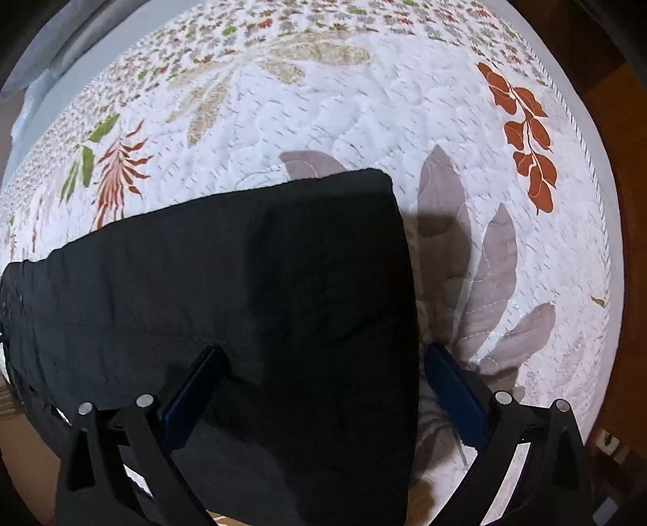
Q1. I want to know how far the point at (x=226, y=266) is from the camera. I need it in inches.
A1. I'd estimate 4in.

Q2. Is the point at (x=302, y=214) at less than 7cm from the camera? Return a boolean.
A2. false

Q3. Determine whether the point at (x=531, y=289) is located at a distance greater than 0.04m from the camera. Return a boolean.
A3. true

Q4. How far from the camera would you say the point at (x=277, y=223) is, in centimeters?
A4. 10cm from the camera.

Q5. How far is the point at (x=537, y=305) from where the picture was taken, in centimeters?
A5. It's about 9cm away.

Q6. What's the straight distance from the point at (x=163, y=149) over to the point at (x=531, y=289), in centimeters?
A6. It comes to 21cm.

